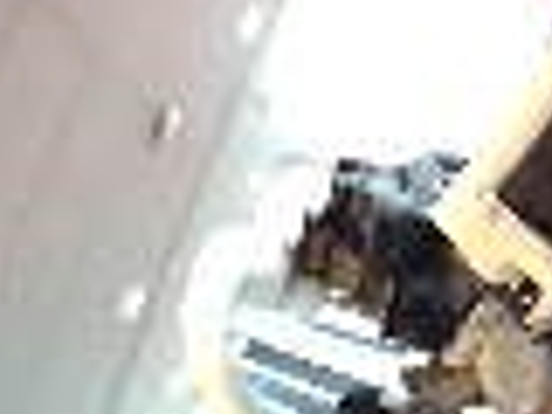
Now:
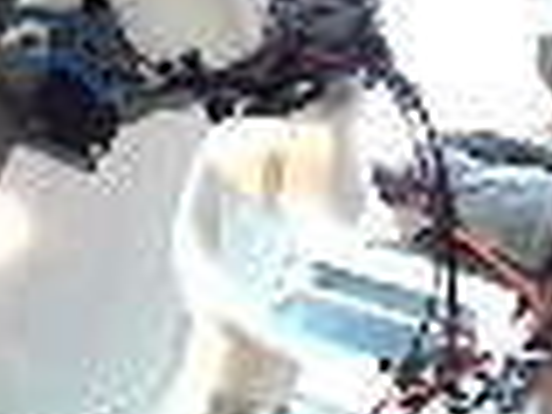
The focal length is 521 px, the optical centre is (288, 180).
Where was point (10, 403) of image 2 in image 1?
out of view
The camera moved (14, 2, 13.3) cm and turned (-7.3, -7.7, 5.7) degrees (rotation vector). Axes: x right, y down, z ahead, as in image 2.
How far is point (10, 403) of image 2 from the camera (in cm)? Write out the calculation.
Match in image 1: out of view, so can't triangulate
Depth by eye ≈ 195.7 cm
